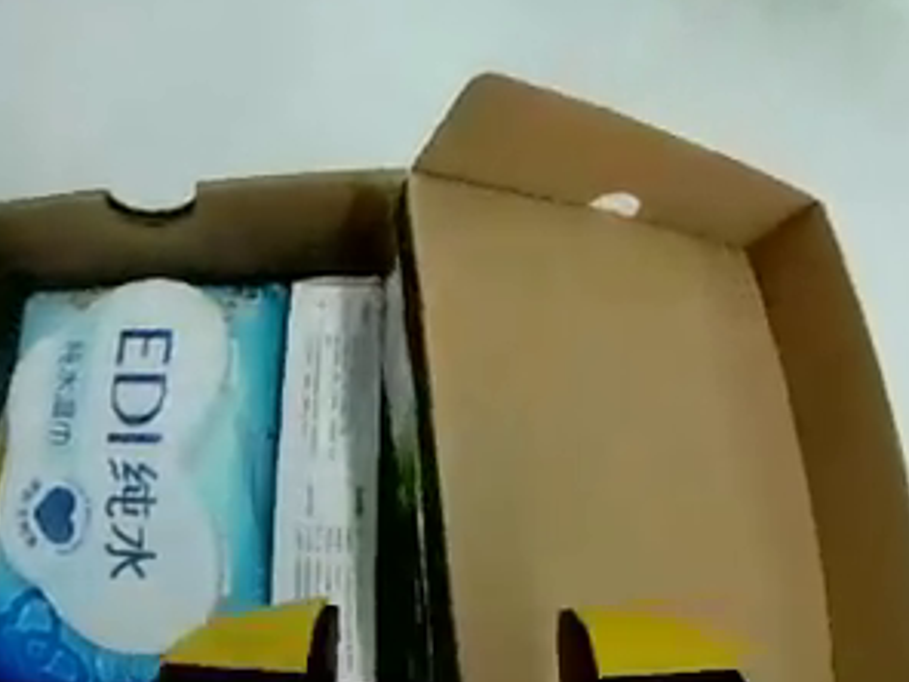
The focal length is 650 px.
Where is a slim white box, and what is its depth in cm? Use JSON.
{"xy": [330, 465], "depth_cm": 16.8}
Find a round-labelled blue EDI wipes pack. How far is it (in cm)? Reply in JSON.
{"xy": [130, 480], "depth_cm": 16.3}
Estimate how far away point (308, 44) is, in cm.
32.6
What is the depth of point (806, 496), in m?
0.20
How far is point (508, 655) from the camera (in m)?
0.13
